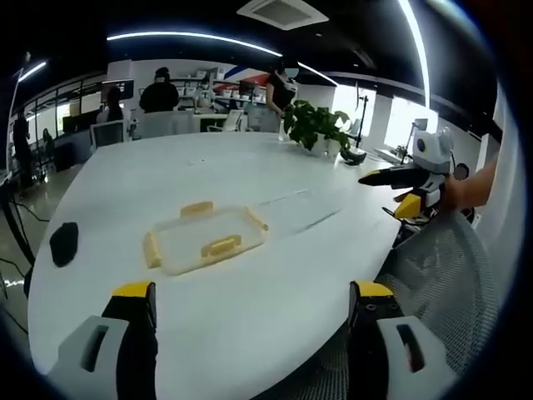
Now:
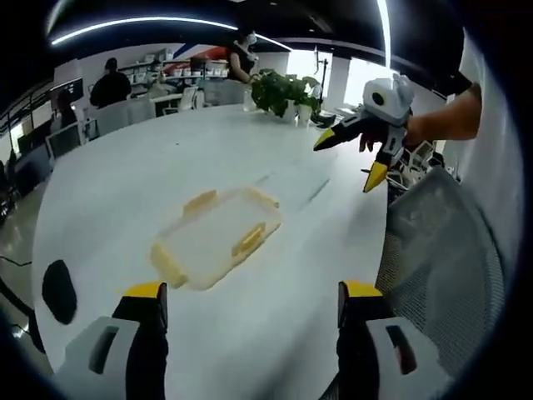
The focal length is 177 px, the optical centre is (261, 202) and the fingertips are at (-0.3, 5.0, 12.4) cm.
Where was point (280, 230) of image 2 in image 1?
[258, 248]
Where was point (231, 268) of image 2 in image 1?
[200, 266]
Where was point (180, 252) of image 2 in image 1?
[166, 244]
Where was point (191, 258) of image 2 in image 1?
[171, 250]
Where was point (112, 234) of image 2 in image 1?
[121, 218]
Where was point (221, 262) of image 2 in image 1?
[193, 259]
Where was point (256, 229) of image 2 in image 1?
[228, 239]
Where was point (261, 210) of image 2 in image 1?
[251, 228]
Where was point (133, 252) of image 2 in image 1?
[131, 234]
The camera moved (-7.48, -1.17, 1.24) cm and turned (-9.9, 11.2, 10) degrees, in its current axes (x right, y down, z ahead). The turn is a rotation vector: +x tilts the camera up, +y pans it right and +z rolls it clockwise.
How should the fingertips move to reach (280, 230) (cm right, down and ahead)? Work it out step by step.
Match in image 1: (258, 248)
Lens distortion: small
Corrected for the turn = (258, 248) rotated by (9.9, -11.2, -10) degrees = (229, 220)
Shift in x = 229 - 280 = -51 px
Pixels from centre = 229 - 261 = -32 px
Depth = (focal length * move right - pixels from centre * move ahead) / shift = (177 * (-7.48) - (-32) * 1.24) / (-51) = (-1323.96 - (-39.68)) / (-51) = -1284.28 / (-51) = 25.2 cm
Right of the camera = (x - centre x) * depth / focal length = (280 - 261) * 25.2 / 177 = 2.7 cm
Down from the camera = (y - centre y) * depth / focal length = (230 - 202) * 25.2 / 177 = 4.0 cm
From the fingertips = (right, down, depth) - fingertips = (2.7, 4.0, 25.2) - (-0.3, 5.0, 12.4) = (3.0, -1.0, 12.8) cm
Would the fingertips close on that exact spot? no
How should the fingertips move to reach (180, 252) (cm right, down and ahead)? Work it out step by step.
Match in image 1: (166, 244)
Lens distortion: too large to triangulate
Estimated depth ~ 20.4 cm
Right of the camera ~ -10.4 cm
Down from the camera ~ 6.5 cm
From the fingertips = (right, down, depth) - fingertips = (-10.4, 6.5, 20.4) - (-0.3, 5.0, 12.4) = (-10.1, 1.5, 8.0) cm
Would the fingertips close on that exact spot? no
